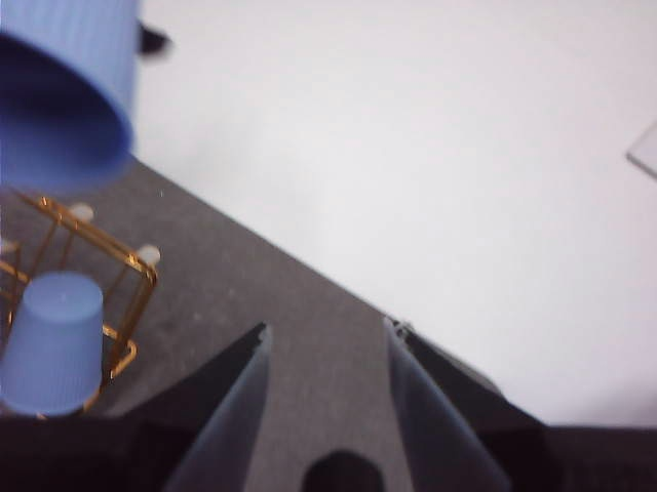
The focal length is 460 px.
Q1. What is the projected distance from the fingertips to the blue cup at pixel (51, 373) along the approach direction?
A1. ~0.194m

Q2. By how much, and which way, is the blue cup at pixel (51, 373) off to the side of the gripper?
A2. left by 0.227m

Q3. End effector frame, image vertical: up or down toward the blue cup at pixel (51, 373)?
A3. down

